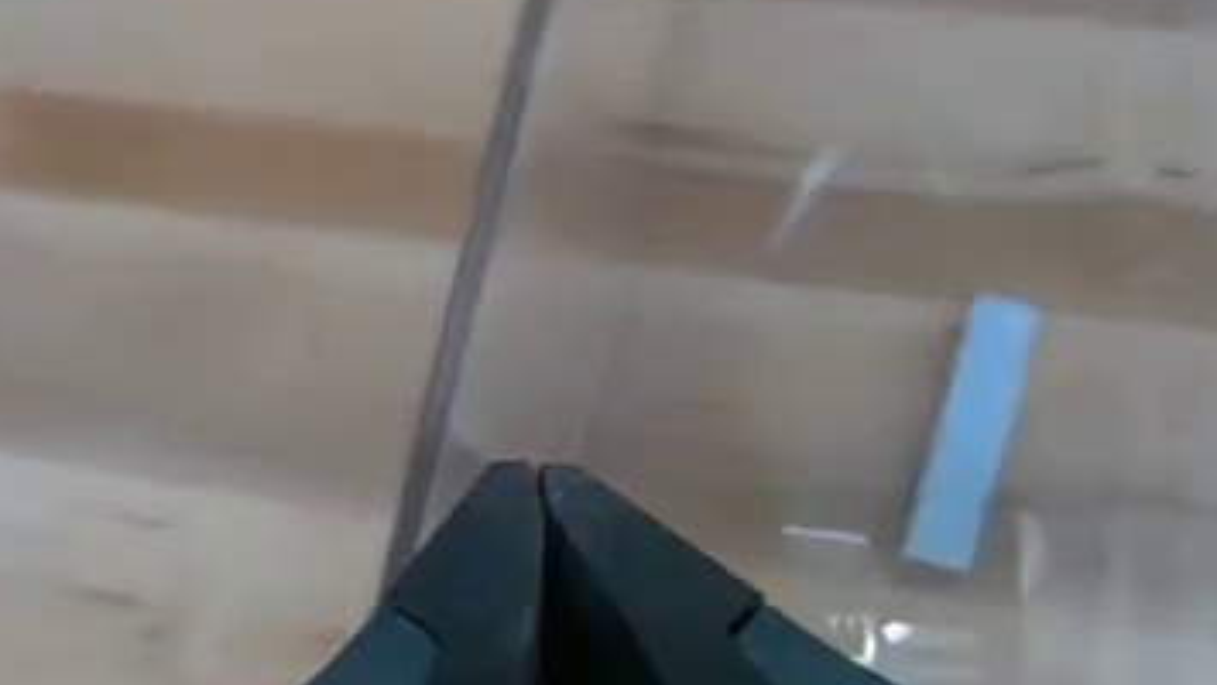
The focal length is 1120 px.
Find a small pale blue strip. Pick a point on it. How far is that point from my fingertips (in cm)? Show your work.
Where the fingertips would meet: at (555, 515), depth ≈ 10.9 cm
Small pale blue strip: at (985, 429), depth ≈ 16.4 cm
Ahead = object depth - fingertip depth = 16.4 - 10.9 = 5.5 cm
Right of the fingertips ≈ 6.9 cm
Down from the fingertips ≈ -0.3 cm
Distance = √(ahead² + right² + down²) = √(5.5² + 6.9² + (-0.3)²) = 8.8 cm
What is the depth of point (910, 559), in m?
0.16
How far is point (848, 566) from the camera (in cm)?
16.5
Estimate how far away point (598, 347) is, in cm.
17.4
